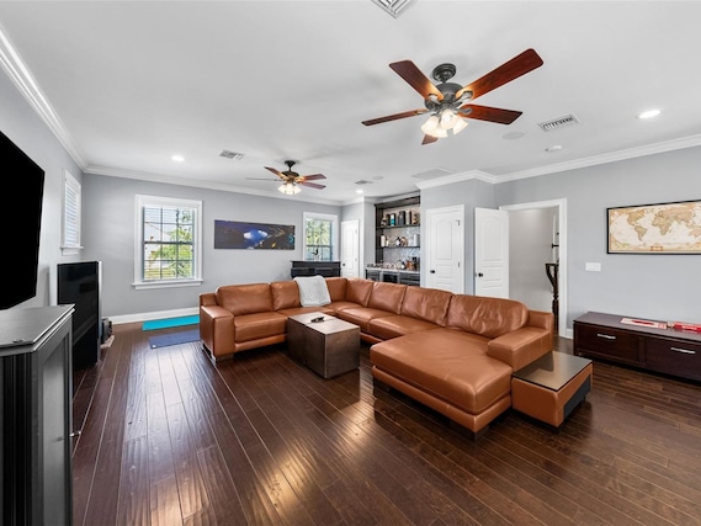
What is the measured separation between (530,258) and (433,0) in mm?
5733

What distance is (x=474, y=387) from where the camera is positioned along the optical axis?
80.3 inches

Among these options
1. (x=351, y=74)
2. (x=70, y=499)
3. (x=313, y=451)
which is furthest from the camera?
(x=351, y=74)

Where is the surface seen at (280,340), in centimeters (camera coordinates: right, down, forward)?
(-94, 104, 395)

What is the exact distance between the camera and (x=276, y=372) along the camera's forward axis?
10.6 feet

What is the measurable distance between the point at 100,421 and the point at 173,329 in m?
2.83

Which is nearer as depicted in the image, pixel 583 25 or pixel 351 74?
pixel 583 25

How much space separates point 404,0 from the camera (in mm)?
1643

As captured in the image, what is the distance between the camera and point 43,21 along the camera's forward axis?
1859mm

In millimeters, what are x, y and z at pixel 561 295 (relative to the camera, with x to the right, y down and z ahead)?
(3274, 497, 4541)

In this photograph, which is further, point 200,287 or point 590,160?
point 200,287

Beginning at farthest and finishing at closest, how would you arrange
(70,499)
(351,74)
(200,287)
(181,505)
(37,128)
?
(200,287) → (37,128) → (351,74) → (181,505) → (70,499)

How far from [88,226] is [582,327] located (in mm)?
7563

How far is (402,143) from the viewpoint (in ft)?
12.5

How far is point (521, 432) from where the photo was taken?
7.14 ft

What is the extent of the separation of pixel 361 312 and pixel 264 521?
297 cm

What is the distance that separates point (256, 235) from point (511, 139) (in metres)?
5.26

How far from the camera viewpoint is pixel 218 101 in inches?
109

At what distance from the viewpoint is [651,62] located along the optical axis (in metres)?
2.14

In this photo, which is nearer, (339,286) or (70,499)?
(70,499)

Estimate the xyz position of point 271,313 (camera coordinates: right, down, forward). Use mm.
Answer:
(-1141, 732, 4266)

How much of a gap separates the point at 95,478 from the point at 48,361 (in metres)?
1.36

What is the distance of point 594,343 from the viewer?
3.53m
